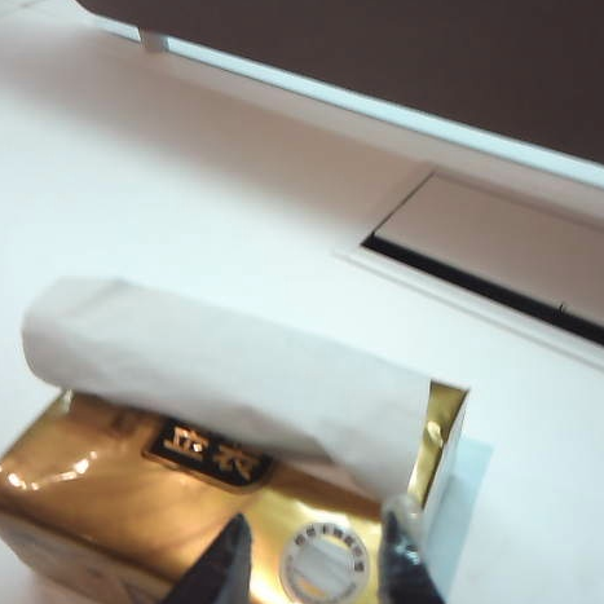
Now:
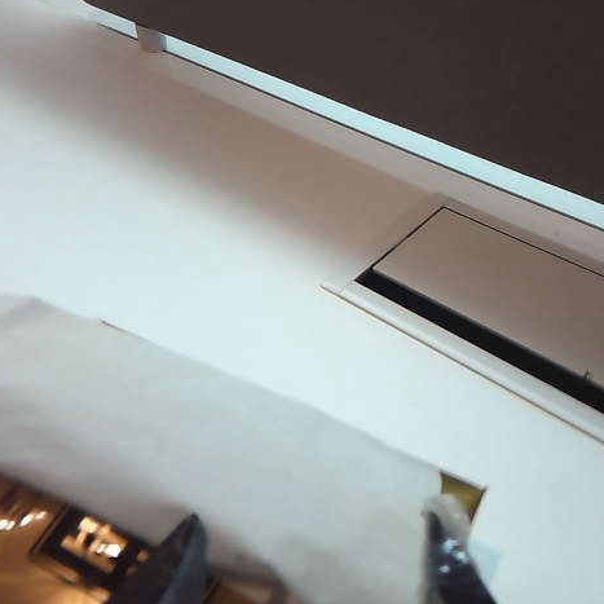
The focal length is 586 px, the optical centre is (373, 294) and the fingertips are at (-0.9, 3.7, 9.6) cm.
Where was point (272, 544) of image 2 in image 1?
[311, 424]
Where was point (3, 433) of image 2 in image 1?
[113, 373]
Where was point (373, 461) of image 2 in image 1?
[380, 371]
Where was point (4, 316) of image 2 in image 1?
[98, 293]
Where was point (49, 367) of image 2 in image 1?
[139, 325]
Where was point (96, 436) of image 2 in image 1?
[181, 367]
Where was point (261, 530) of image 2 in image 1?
[303, 416]
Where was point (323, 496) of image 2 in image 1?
[345, 393]
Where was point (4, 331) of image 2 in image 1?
[100, 304]
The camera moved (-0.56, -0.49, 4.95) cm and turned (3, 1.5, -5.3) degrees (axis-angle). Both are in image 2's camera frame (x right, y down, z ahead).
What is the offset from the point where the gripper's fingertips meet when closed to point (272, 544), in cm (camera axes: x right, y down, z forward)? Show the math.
Match in image 1: (311, 424)
Lens distortion: small
With the camera's turn undone = (311, 424) rotated by (-3, -1.5, 5.3) degrees = (281, 450)
Disparity in y = 450 - 544 = -94 px
Pixels from centre = 450 - 294 = 156 px
Depth = (focal length * move down - pixels from centre * move ahead) / disparity = (586 * (-0.49) - 156 * 4.95) / (-94) = (-287.14 - 772.2) / (-94) = -1059.34 / (-94) = 11.3 cm
Right of the camera = (x - centre x) * depth / focal length = (272 - 373) * 11.3 / 586 = -1.9 cm
Down from the camera = (y - centre y) * depth / focal length = (544 - 294) * 11.3 / 586 = 4.8 cm
From the fingertips = (right, down, depth) - fingertips = (-1.9, 4.8, 11.3) - (-0.9, 3.7, 9.6) = (-1.0, 1.1, 1.7) cm
Would closing now pinch that exact spot? no
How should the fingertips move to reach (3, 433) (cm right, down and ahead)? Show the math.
Match in image 1: (113, 373)
Lens distortion: small
With the camera's turn undone = (113, 373) rotated by (-3, -1.5, 5.3) degrees = (85, 380)
Disparity in x = 85 - 3 = 82 px
Pixels from centre = 85 - 373 = -288 px
Depth = (focal length * move right - pixels from centre * move ahead) / disparity = (586 * (-0.56) - (-288) * 4.95) / 82 = (-328.16 - (-1425.6)) / 82 = 1097.44 / 82 = 13.4 cm
Right of the camera = (x - centre x) * depth / focal length = (3 - 373) * 13.4 / 586 = -8.5 cm
Down from the camera = (y - centre y) * depth / focal length = (433 - 294) * 13.4 / 586 = 3.2 cm
From the fingertips = (right, down, depth) - fingertips = (-8.5, 3.2, 13.4) - (-0.9, 3.7, 9.6) = (-7.6, -0.5, 3.8) cm
Would closing now pinch that exact spot? no
